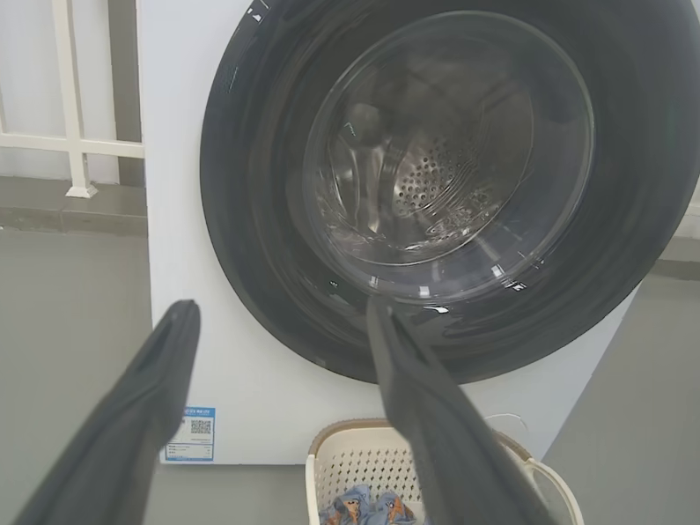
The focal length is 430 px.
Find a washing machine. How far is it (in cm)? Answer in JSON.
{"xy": [441, 92], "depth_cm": 42.7}
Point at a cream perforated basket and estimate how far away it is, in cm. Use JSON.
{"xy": [359, 454], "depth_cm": 54.9}
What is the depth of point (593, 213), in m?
0.430
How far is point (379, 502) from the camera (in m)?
0.535
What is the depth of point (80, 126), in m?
1.061
